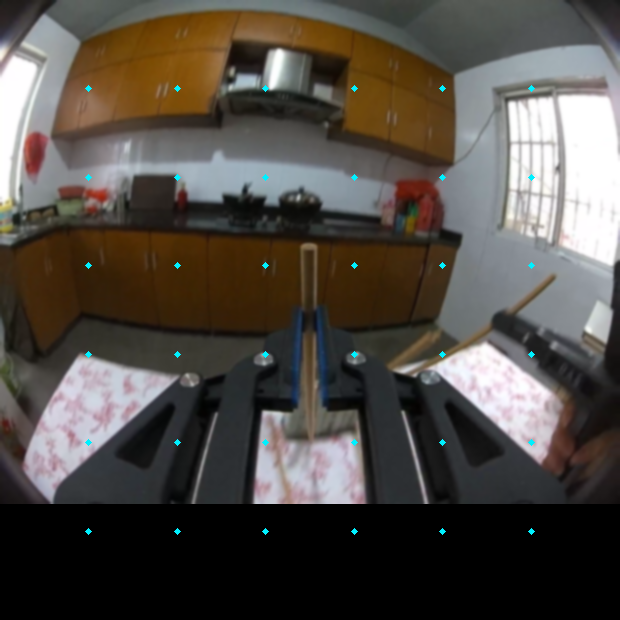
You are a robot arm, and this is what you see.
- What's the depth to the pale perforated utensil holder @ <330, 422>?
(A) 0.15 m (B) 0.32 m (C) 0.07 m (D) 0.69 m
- (B)
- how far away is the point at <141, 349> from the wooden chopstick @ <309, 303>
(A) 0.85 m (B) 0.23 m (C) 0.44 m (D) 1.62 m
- (D)
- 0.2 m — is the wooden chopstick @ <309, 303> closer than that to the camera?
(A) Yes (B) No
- (A)
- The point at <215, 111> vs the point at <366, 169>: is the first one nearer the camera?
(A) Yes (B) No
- (A)
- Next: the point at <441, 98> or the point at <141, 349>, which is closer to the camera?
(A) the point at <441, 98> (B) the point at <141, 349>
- (B)
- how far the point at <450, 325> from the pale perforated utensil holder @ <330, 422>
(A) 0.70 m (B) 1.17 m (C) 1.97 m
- (C)
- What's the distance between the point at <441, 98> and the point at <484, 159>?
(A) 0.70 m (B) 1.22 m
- (A)
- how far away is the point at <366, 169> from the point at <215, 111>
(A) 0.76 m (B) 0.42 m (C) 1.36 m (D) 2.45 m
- (C)
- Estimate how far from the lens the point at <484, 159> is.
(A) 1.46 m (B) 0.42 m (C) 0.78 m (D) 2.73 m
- (A)
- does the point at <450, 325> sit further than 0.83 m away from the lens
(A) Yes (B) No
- (A)
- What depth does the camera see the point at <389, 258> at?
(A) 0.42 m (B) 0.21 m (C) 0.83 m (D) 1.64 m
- (D)
